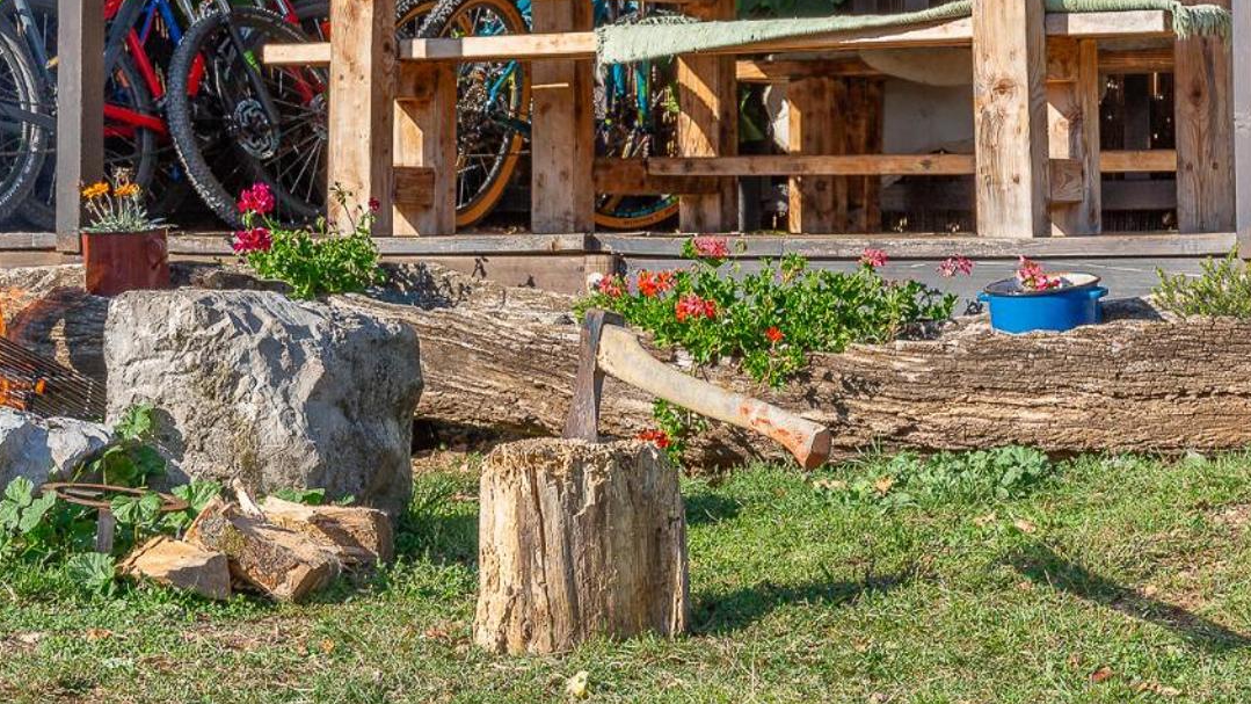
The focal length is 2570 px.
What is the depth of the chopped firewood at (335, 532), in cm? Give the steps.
Endpoints: (262, 519), (394, 533)
True span ~ 28.3 cm
Span in the image = sqrt((394 - 262)**2 + (533 - 519)**2) = 133 px
Distance from the camera = focal length * true span / span in the image = 2570 * 28.3 / 133 = 546.8 cm
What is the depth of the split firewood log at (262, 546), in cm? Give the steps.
Endpoints: (192, 523), (330, 583)
True span ~ 30.5 cm
Span in the image = sqrt((330 - 192)**2 + (583 - 523)**2) = 150 px
Distance from the camera = focal length * true span / span in the image = 2570 * 30.5 / 150 = 522.6 cm
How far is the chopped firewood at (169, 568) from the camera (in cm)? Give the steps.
Endpoints: (123, 561), (232, 589)
True span ~ 22.5 cm
Span in the image = sqrt((232 - 123)**2 + (589 - 561)**2) = 113 px
Distance from the camera = focal length * true span / span in the image = 2570 * 22.5 / 113 = 511.7 cm
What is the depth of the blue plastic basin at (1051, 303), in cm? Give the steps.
Endpoints: (981, 301), (1106, 287)
True span ~ 30.2 cm
Span in the image = sqrt((1106 - 981)**2 + (301 - 287)**2) = 126 px
Distance from the camera = focal length * true span / span in the image = 2570 * 30.2 / 126 = 616.0 cm
